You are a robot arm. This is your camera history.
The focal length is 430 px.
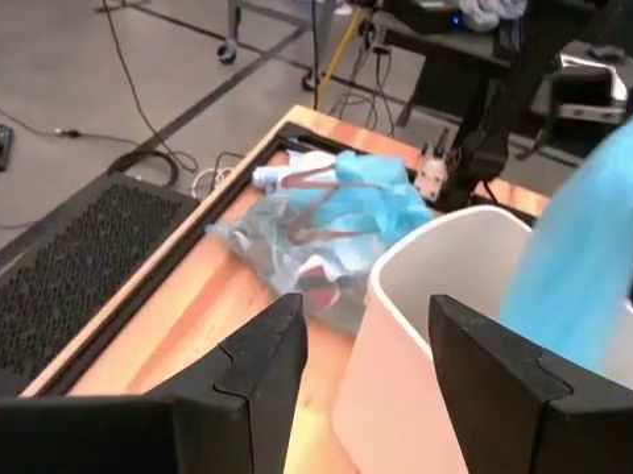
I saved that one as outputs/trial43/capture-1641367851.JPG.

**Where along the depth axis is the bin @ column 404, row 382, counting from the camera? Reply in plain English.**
I'd say 33.0 cm.

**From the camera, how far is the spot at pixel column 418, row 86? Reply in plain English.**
Roughly 264.7 cm from the viewpoint.

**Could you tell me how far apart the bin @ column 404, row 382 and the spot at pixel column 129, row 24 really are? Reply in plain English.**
Best guess: 344.6 cm.

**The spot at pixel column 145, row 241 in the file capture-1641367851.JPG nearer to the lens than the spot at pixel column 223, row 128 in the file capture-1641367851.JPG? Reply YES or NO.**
YES.

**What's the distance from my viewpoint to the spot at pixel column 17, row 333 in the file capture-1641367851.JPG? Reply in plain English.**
Maybe 79.7 cm.

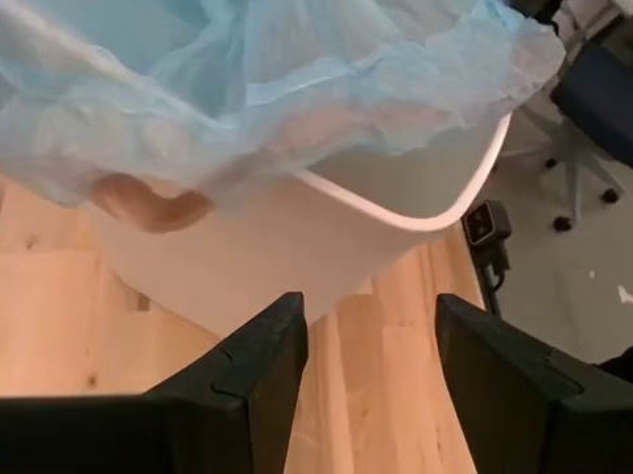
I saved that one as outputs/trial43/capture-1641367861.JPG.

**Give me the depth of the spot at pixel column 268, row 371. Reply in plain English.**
Maybe 6.9 cm.

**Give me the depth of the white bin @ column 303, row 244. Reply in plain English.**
It's roughly 18.5 cm from the lens.

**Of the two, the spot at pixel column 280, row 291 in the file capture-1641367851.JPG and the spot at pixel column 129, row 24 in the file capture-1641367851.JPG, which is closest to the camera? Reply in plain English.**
The spot at pixel column 280, row 291 in the file capture-1641367851.JPG, by the look of it.

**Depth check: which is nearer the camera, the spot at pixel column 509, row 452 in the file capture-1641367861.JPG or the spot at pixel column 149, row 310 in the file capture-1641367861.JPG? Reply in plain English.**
That's the spot at pixel column 509, row 452 in the file capture-1641367861.JPG.

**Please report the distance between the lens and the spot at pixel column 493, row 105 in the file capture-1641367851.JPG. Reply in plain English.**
Close to 67.3 cm.

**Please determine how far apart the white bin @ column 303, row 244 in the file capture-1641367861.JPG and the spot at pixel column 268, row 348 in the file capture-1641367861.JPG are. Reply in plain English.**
I get 11.1 cm.

